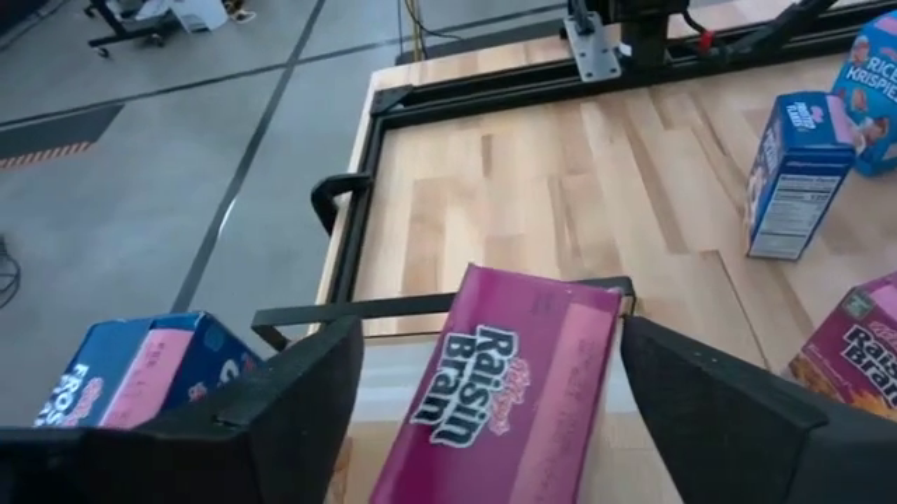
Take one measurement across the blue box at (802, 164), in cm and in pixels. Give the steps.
Actual size ≈ 13.5 cm
Opposite edges: (772, 257), (826, 93)
Apparent size = √((826 - 772)² + (257 - 93)²) = 173 px
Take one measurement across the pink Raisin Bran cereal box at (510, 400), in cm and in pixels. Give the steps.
Actual size ≈ 3.8 cm
Opposite edges: (420, 380), (594, 420)
Apparent size = √((594 - 420)² + (420 - 380)²) = 179 px
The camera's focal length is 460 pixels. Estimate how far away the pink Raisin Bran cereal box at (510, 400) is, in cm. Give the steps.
Depth = focal length · actual size / apparent size = 460 · 3.8 / 179 = 9.8 cm
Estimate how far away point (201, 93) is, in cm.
288.5
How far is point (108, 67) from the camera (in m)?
3.499
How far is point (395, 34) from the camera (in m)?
2.870
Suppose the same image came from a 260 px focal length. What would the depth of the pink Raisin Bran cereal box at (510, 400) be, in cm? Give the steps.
Depth = focal length · actual size / apparent size = 260 · 3.8 / 179 = 5.5 cm
